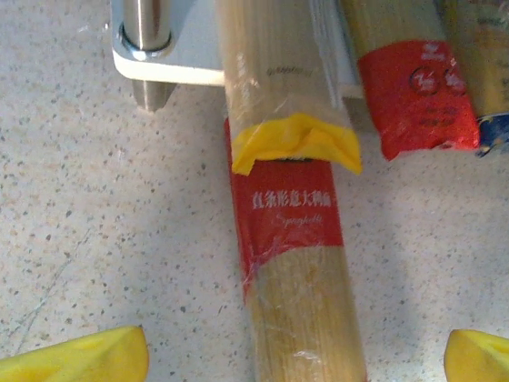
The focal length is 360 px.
Measured left/right from the fingertips, the metal leg located at column 147, row 25 sits 8 centimeters left.
To line the gripper up with the red pack located at column 418, row 100, it should move 8 centimeters right and 4 centimeters up.
Along the tool axis, the red pack located at column 418, row 100 sits beyond the tool tip by 17 centimeters.
Along the tool axis, the metal leg located at column 147, row 25 sits beyond the tool tip by 15 centimeters.
